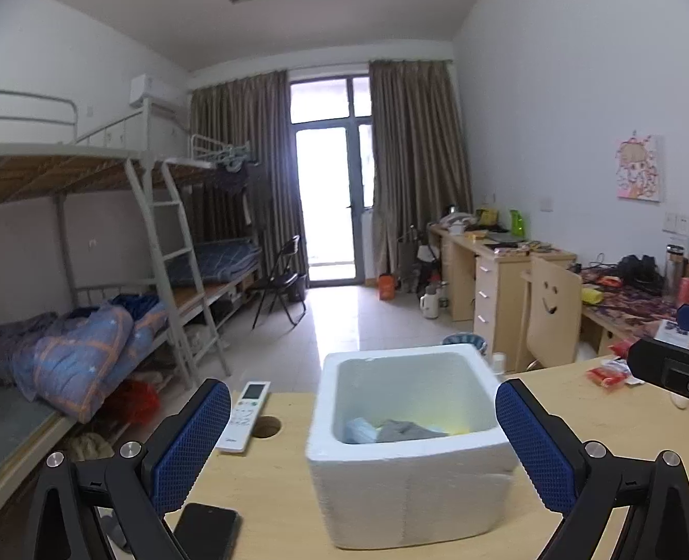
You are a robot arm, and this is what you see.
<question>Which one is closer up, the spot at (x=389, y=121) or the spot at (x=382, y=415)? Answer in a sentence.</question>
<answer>The nearer one is the spot at (x=382, y=415).</answer>
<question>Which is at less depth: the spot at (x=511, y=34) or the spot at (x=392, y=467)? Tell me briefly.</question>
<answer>The spot at (x=392, y=467), I think.</answer>
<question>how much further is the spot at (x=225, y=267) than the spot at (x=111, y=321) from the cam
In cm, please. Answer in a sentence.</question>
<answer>It's 177.0 centimetres deeper.</answer>
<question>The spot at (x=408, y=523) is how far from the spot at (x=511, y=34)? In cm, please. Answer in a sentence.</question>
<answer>They're about 289.3 centimetres apart.</answer>
